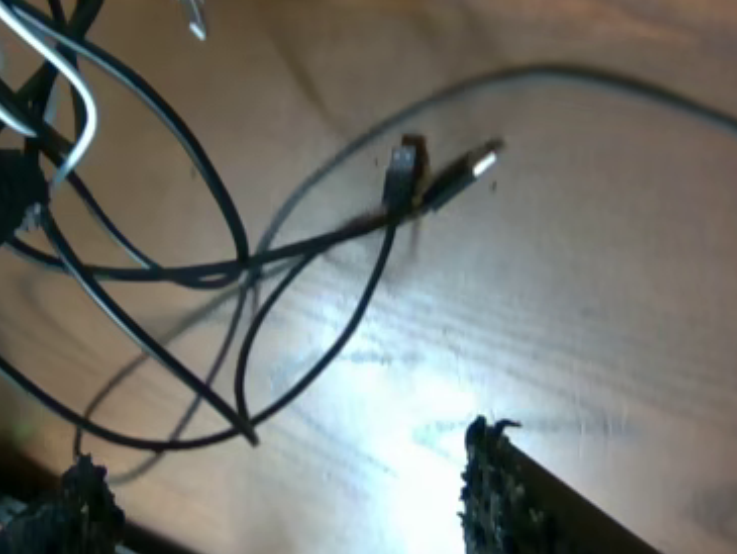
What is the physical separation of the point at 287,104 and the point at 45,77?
0.19 meters

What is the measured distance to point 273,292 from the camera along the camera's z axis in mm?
393

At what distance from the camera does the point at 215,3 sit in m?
0.36

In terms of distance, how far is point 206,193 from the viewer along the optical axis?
388 mm

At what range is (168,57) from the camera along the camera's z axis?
14.64 inches

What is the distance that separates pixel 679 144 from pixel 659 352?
9.9 centimetres

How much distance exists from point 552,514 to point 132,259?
388 millimetres

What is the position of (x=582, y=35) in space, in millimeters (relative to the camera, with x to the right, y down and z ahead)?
(95, -109, 312)

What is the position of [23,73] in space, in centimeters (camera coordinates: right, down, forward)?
(-23.4, -13.8, 41.2)

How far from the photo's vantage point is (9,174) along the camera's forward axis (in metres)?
0.18

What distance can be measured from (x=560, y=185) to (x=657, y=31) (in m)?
0.08

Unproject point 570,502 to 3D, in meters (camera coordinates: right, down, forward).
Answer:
(0.022, 0.025, 0.077)

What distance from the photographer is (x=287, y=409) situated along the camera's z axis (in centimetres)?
41.2

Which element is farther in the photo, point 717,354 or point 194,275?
point 194,275

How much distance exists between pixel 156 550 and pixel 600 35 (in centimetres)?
43.6

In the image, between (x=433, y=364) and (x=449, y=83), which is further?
(x=433, y=364)

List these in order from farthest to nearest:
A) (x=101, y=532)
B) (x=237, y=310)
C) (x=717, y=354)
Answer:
(x=237, y=310) > (x=717, y=354) > (x=101, y=532)

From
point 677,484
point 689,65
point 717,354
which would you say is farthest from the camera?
point 677,484

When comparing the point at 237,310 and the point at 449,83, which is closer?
the point at 449,83

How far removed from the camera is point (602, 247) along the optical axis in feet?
1.10

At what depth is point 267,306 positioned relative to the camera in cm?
39.6

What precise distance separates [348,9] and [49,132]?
19.9 centimetres

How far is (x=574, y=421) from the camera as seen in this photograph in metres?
0.36
